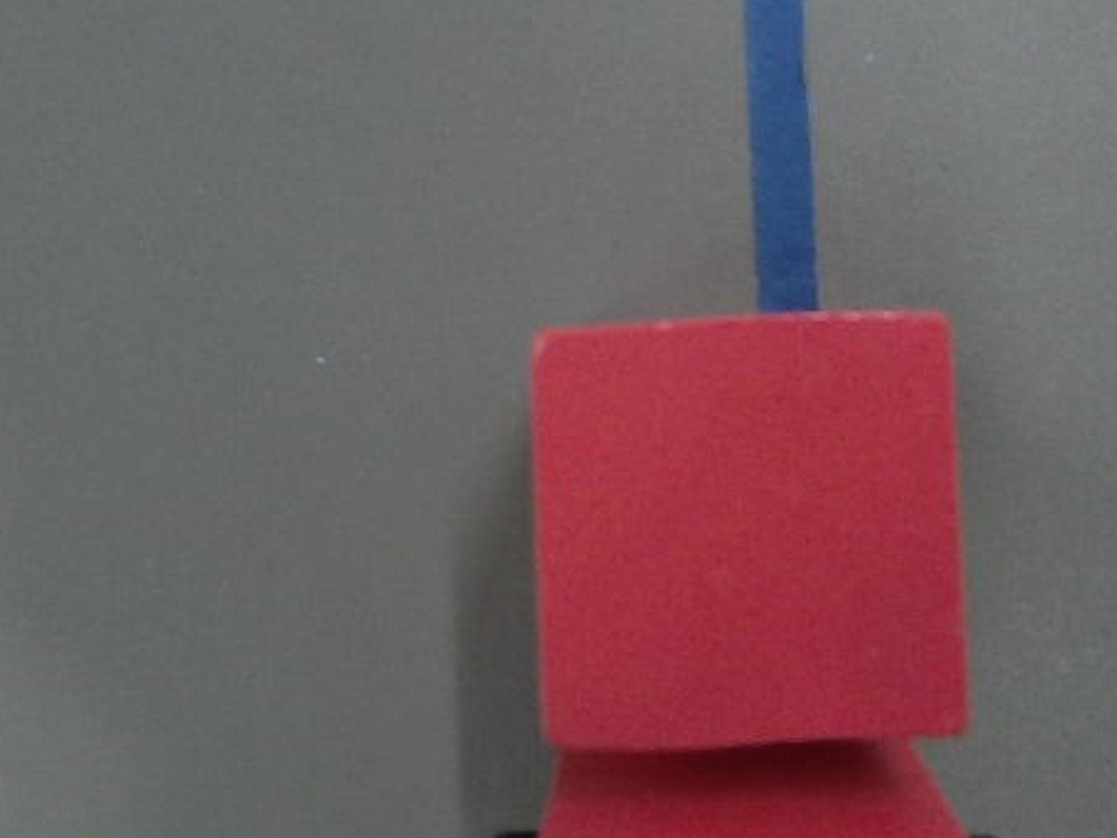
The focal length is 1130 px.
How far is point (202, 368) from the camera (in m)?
0.185
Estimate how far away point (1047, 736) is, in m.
0.180
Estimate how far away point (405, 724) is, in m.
0.181
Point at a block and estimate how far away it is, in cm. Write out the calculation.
Location: (750, 505)
Edges: (737, 320), (756, 743)
Span in pixels = √((756 - 737)² + (743 - 320)²) = 423 px
Real span ≈ 4.9 cm
Depth = focal length · real span / span in pixels = 1130 · 4.9 / 423 = 13.1 cm
